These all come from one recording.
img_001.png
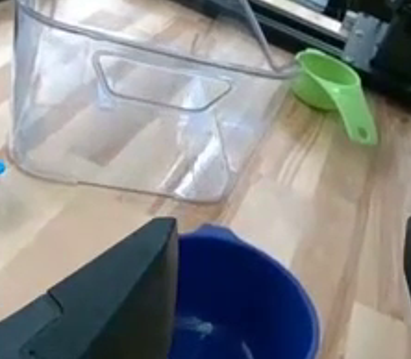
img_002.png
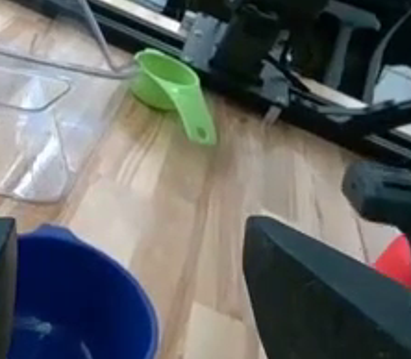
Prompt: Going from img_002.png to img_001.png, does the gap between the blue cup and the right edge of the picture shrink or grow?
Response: Shrink

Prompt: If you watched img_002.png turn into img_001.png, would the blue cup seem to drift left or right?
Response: Right

